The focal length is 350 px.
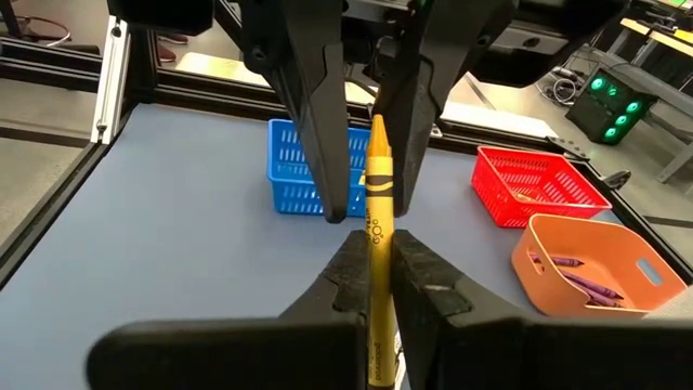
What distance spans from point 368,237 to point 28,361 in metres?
0.274

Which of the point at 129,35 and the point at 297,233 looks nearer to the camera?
the point at 297,233

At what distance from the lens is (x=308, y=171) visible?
17.80 inches

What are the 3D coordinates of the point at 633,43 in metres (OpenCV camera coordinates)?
(2.437, -1.255, 2.952)

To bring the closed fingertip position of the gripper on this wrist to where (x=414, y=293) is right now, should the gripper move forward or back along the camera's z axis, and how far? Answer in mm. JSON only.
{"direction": "back", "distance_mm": 32}

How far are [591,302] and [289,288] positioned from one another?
1.087 feet

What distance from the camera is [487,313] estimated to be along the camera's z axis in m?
0.060

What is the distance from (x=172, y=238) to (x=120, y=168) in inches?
4.80

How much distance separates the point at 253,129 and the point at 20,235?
282 millimetres

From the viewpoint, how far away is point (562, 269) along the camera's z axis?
0.420 meters

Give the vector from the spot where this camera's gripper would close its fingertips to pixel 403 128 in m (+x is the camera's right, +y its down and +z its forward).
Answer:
(0.009, -0.040, 0.010)

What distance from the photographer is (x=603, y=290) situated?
40.0cm

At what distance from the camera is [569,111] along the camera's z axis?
3.187 meters

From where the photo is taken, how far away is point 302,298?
6.7 centimetres

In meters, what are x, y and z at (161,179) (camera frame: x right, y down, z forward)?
(-0.202, -0.015, 0.388)

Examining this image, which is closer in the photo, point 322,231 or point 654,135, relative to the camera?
point 322,231

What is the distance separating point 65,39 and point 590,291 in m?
2.556

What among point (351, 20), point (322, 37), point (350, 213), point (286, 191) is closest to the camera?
point (322, 37)

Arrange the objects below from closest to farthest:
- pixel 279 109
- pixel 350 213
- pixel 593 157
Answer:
pixel 350 213 → pixel 279 109 → pixel 593 157

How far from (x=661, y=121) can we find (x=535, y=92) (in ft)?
3.387

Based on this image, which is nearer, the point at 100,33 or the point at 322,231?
the point at 322,231

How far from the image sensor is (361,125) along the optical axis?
1.844ft

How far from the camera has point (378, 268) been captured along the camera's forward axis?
10.5 cm

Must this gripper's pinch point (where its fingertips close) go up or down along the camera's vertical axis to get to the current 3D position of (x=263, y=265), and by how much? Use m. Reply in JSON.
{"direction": "down", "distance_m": 0.051}

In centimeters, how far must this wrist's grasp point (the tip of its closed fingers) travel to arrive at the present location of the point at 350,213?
29.4

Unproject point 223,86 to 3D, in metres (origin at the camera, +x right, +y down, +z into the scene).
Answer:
(-0.184, -0.161, 0.532)

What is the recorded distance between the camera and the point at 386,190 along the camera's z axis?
107mm
